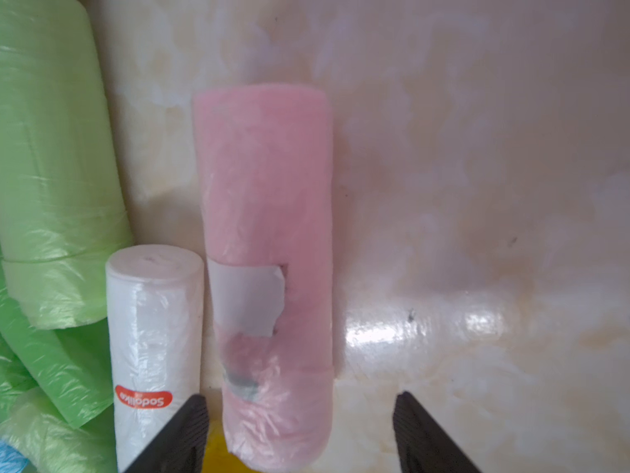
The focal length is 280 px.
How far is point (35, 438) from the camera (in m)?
0.16
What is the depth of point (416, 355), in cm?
13.4
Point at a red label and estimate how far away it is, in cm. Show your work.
Location: (137, 399)
Opposite edges: (117, 395), (171, 402)
Apparent size = √((171 - 117)² + (402 - 395)²) = 54 px
True size ≈ 2.6 cm
Depth = focal length · true size / apparent size = 280 · 2.6 / 54 = 13.5 cm
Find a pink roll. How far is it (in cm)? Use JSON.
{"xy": [255, 294], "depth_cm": 8.9}
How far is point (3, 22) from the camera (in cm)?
10.3
